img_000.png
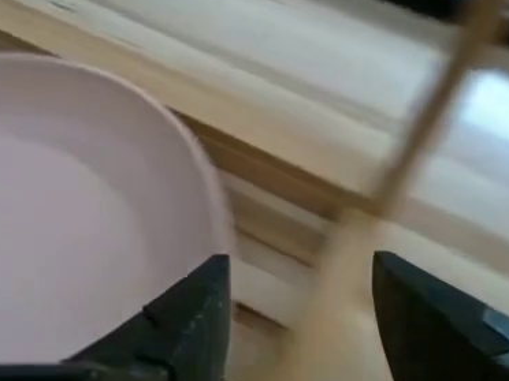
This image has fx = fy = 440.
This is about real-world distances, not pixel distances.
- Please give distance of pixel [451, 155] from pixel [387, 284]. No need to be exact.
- Close to 140 mm.
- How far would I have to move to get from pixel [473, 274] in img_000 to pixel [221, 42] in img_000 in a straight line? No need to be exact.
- Somewhere around 171 mm.
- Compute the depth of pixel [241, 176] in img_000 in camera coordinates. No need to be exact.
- Pixel [241, 176] in img_000 sits about 199 mm away.
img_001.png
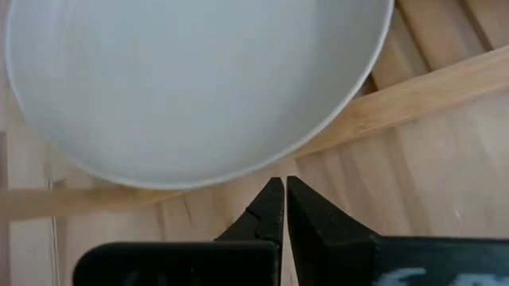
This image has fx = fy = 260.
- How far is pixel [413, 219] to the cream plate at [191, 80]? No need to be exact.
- I'd say 140 mm.
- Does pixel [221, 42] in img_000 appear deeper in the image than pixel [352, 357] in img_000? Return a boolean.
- true
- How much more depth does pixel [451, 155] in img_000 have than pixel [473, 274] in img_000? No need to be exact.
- Roughly 30 mm farther from the camera.
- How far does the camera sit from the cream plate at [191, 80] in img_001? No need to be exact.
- Close to 157 mm.
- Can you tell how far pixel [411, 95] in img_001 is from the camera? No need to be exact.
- The camera is 118 mm from pixel [411, 95] in img_001.
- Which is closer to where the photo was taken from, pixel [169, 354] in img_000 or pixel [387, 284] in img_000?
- It's pixel [169, 354] in img_000.
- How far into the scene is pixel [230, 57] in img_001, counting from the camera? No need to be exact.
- About 153 mm from the camera.
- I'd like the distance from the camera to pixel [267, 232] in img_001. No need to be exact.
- Somewhere near 63 mm.
